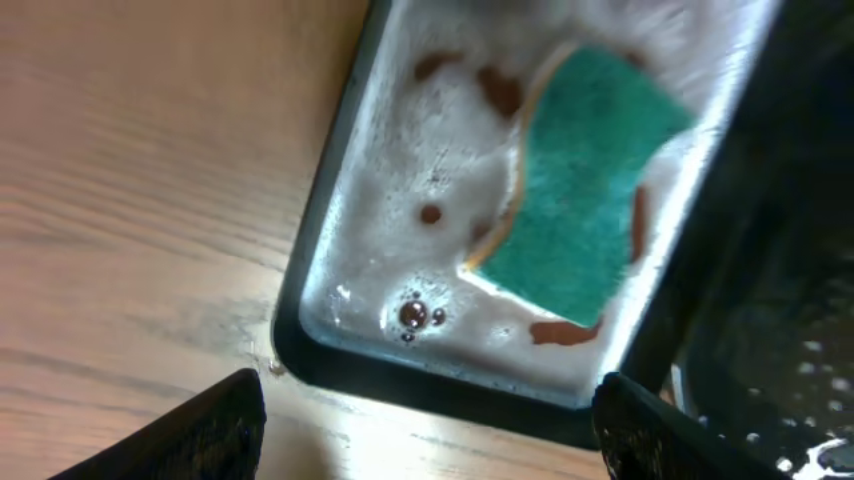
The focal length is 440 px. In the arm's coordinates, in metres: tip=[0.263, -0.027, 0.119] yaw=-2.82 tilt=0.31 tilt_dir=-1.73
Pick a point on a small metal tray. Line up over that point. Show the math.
Small metal tray: at (470, 374)
Where the gripper would land: (392, 266)
Gap right in the image ≈ 0.040 m
Gap up in the image ≈ -0.060 m
Image right, in the arm's axes = (cos(yaw), sin(yaw)) = (cos(-2.82), sin(-2.82)) = (-0.949, -0.316)
Image up, in the arm's axes = (-sin(yaw), cos(yaw)) = (0.316, -0.949)
Move = gap right · image right + gap up · image up = 0.040 · (-0.949, -0.316) + (-0.060) · (0.316, -0.949) = (-0.057, 0.044) m
Target = tip + move = (0.263, -0.027) + (-0.057, 0.044) = (0.206, 0.017) m
Distance to move = √((-0.057)² + 0.044²) = 0.072 m
Lined up to begin with (within 0.02 m)? 0.072 ≥ 0.02, so no
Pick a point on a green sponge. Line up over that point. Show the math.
Green sponge: at (603, 118)
Where the gripper would land: (392, 266)
Gap right in the image ≈ 0.089 m
Gap up in the image ≈ 0.069 m
Image right, in the arm's axes = (cos(yaw), sin(yaw)) = (cos(-2.82), sin(-2.82)) = (-0.949, -0.316)
Image up, in the arm's axes = (-sin(yaw), cos(yaw)) = (0.316, -0.949)
Move = gap right · image right + gap up · image up = 0.089 · (-0.949, -0.316) + 0.069 · (0.316, -0.949) = (-0.063, -0.094) m
Target = tip + move = (0.263, -0.027) + (-0.063, -0.094) = (0.200, -0.121) m
Distance to move = √((-0.063)² + (-0.094)²) = 0.113 m
Lined up to begin with (within 0.02 m)? 0.113 ≥ 0.02, so no
